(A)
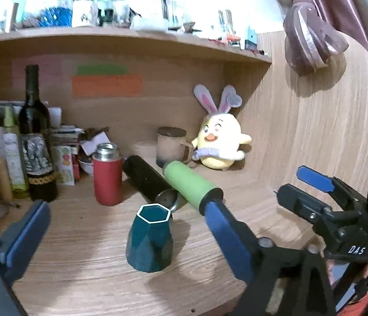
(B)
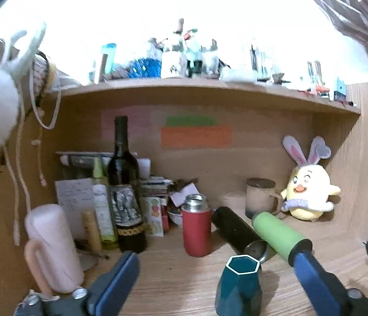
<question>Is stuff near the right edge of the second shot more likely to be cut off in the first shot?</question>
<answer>no</answer>
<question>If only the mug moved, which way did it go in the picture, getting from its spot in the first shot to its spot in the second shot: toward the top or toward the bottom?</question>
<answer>toward the bottom</answer>
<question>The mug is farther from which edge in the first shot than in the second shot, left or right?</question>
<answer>right</answer>
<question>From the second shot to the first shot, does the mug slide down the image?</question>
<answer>no</answer>
